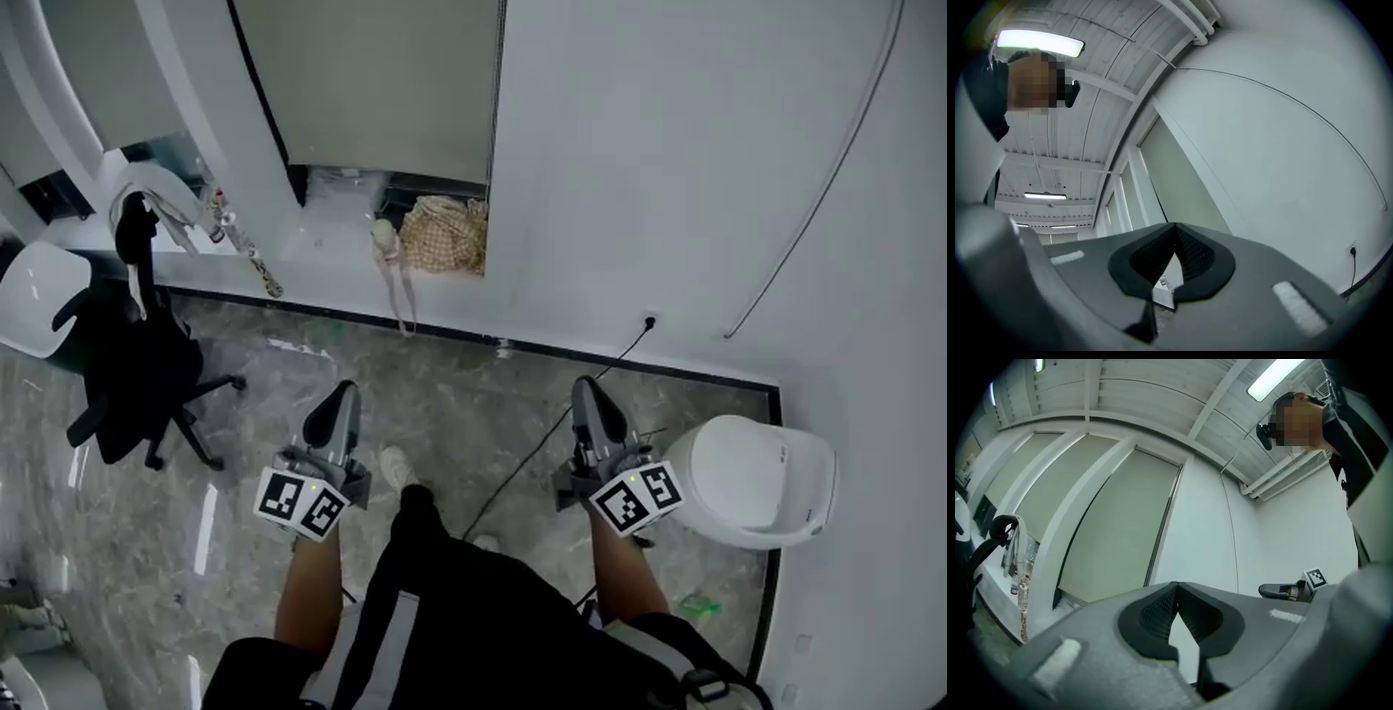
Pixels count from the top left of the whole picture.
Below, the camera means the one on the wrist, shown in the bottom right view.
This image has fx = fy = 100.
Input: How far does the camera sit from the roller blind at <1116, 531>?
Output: 82 cm
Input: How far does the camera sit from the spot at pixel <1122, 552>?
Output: 79 cm
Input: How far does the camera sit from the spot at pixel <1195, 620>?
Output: 8 cm
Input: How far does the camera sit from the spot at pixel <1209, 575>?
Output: 77 cm
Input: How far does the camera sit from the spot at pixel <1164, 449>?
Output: 117 cm
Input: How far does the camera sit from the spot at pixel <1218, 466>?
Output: 144 cm
